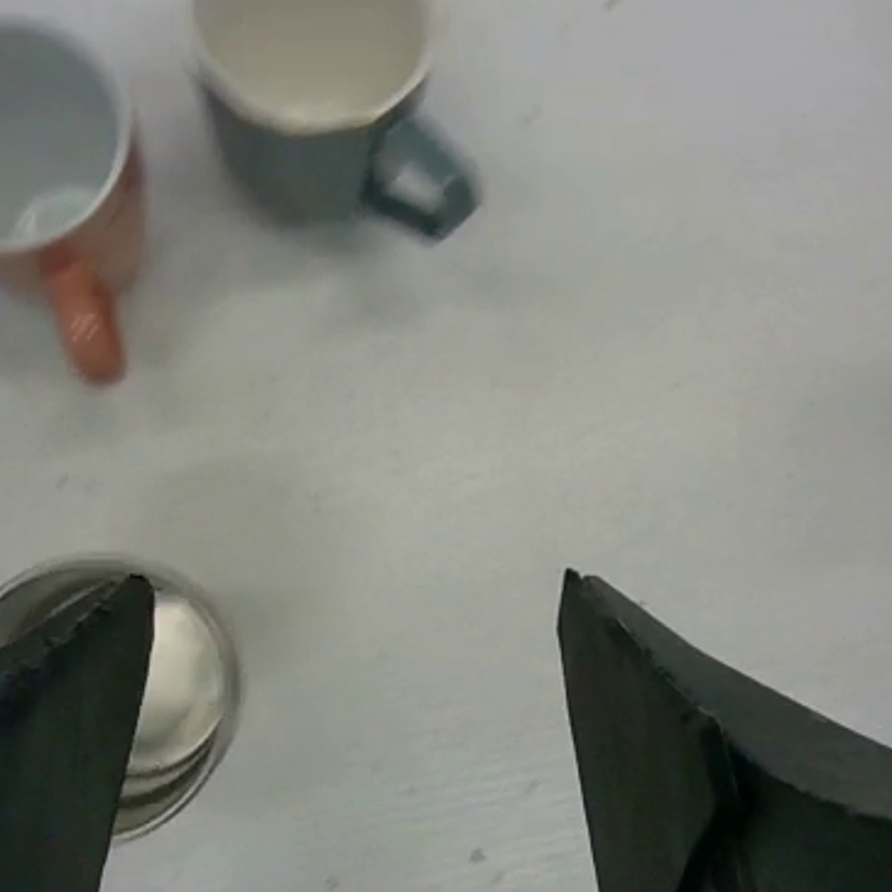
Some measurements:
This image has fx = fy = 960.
Question: If a push sent the salmon cup at <6, 140> sliding toward the teal cup at <312, 42>, which direction would it head from the camera's viewpoint, left or right?
Answer: right

Question: Would an arrow drawn from the gripper pointing away from the salmon cup at <6, 140> aim to the right or left?
Answer: right

Question: To set a cup down as far from the teal cup at <312, 42> as possible, which side of the image should it go on, right or left?
Answer: right

Question: Which has less clearance from the photo's top edge, the cream cup at <180, 687> or the teal cup at <312, 42>?
Answer: the teal cup

